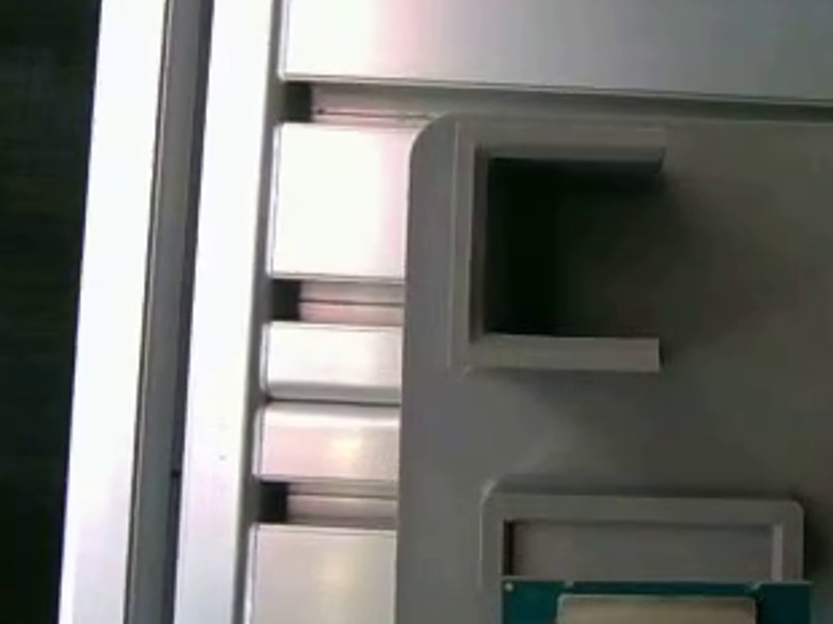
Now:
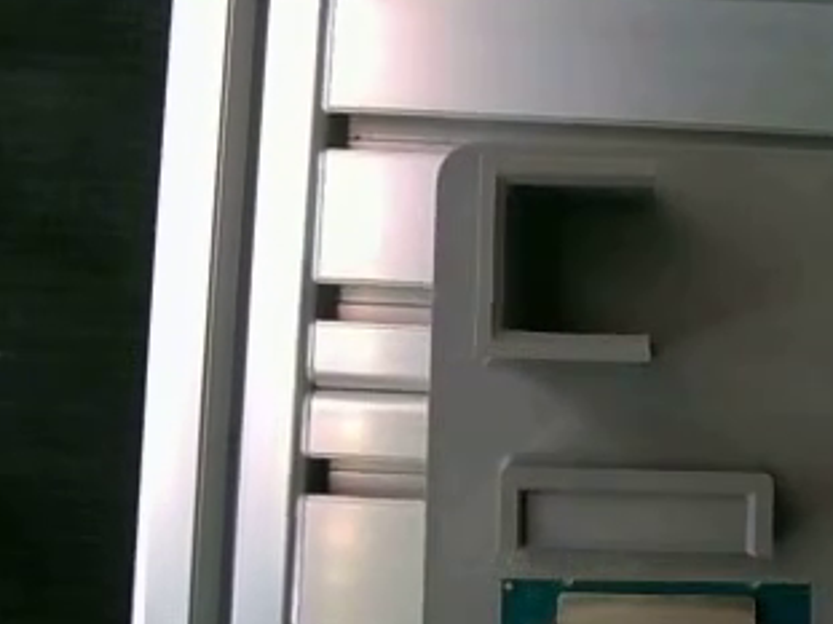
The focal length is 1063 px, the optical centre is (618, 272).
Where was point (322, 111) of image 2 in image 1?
[278, 78]
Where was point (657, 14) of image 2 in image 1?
out of view
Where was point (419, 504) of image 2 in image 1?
[388, 534]
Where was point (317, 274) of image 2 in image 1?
[271, 267]
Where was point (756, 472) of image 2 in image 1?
[782, 500]
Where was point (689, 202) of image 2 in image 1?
[703, 183]
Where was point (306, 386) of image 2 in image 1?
[259, 398]
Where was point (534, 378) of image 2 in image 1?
[522, 389]
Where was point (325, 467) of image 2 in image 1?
[281, 491]
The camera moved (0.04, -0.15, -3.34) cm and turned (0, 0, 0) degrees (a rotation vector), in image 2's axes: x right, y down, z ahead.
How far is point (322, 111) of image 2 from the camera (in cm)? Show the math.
Same point in image 1: (278, 78)
Lens distortion: small
Corrected for the turn = (278, 78) rotated by (0, 0, 0) degrees = (278, 78)
Parallax in x = 278 - 322 = -44 px
Pixels from centre = 278 - 618 = -340 px
Depth = (focal length * move right - pixels from centre * move ahead) / parallax = (1063 * 0.04 - (-340) * (-3.34)) / (-44) = (42.52 - 1135.6) / (-44) = -1093.08 / (-44) = 24.8 cm
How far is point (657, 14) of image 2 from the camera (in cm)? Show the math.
Same point in image 1: out of view, so can't triangulate
Depth by eye: about 24.6 cm
